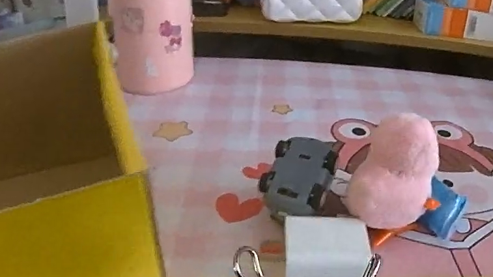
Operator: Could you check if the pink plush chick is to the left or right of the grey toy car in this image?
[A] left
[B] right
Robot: [B]
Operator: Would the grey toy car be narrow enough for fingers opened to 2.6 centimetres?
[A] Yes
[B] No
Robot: [B]
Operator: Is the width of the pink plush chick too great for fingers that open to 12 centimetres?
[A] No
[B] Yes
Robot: [A]
